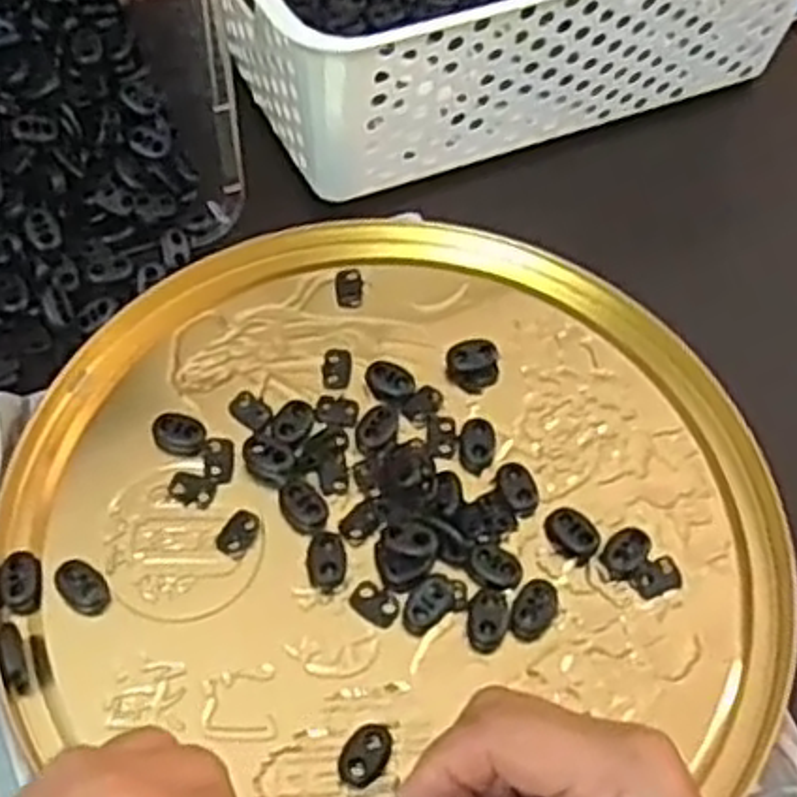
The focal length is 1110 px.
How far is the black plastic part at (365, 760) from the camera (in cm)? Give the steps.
Edge pixels: (366, 725), (365, 788)
Physical size ~ 2.2 cm
Size in the image = sqrt((366 - 365)**2 + (788 - 725)**2) = 63 px
Depth = focal length * physical size / size in the image = 1110 * 2.2 / 63 = 38.8 cm
